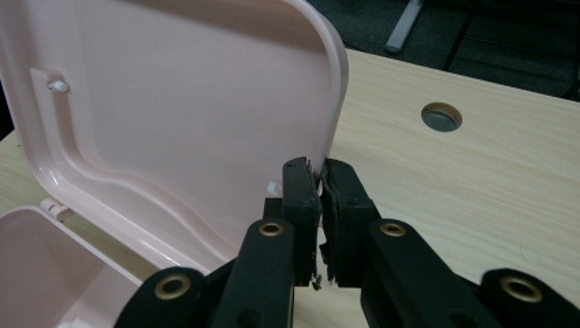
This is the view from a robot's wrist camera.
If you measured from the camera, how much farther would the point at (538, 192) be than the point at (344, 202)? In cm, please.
The extra depth of the point at (538, 192) over the point at (344, 202) is 23.8 centimetres.
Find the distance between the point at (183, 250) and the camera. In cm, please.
From the lens, the point at (183, 250) is about 19.6 centimetres away.
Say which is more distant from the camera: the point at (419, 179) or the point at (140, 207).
Looking at the point at (419, 179) and the point at (140, 207), the one further back is the point at (419, 179).
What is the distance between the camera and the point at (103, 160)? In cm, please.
The estimated depth of the point at (103, 160) from the camera is 22.2 centimetres.
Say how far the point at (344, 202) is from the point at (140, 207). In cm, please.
The point at (344, 202) and the point at (140, 207) sit about 17.4 centimetres from each other.
